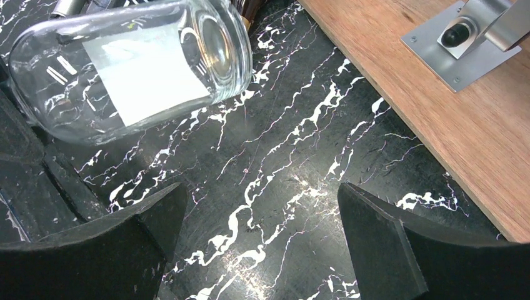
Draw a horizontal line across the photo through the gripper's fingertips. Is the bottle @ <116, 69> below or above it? above
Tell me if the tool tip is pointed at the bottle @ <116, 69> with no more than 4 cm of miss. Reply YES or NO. NO
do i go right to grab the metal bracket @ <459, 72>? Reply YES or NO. YES
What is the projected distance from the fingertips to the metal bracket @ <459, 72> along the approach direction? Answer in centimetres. 20.2 cm
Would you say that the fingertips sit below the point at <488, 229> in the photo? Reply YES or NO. NO
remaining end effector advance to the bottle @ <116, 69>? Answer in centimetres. 8.4 cm
